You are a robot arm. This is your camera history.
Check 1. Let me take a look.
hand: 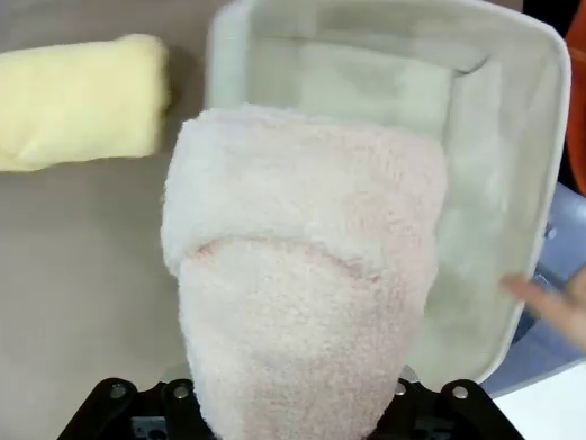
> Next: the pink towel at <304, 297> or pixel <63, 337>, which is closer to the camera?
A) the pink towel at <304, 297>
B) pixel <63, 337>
A
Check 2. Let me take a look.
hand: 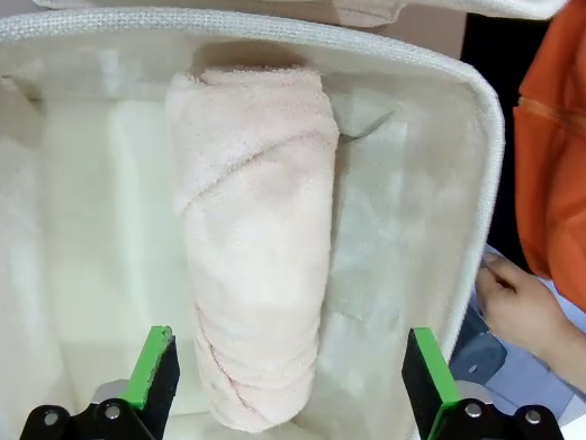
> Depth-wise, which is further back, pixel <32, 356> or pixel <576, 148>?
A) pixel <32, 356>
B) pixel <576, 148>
B
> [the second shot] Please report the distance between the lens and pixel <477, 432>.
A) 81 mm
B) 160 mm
A
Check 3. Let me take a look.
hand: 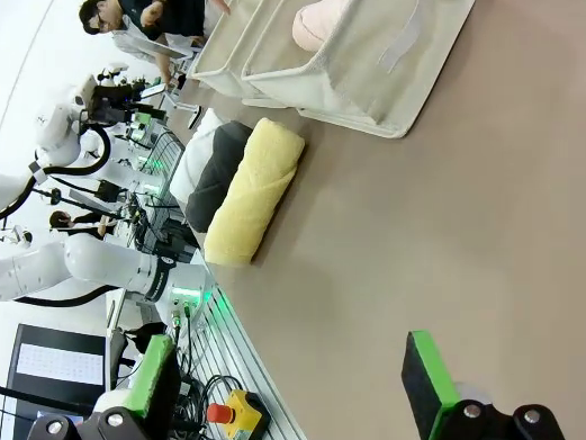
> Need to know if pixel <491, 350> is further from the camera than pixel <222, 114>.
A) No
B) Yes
A
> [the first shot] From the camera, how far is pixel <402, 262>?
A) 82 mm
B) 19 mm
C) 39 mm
A
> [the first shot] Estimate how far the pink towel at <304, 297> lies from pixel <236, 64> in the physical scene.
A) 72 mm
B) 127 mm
B
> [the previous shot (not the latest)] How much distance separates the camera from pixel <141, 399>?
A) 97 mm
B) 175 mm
A
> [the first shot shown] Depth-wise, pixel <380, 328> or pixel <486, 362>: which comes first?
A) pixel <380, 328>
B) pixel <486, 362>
A
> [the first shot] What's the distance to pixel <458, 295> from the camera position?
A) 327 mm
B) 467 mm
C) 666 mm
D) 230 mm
A
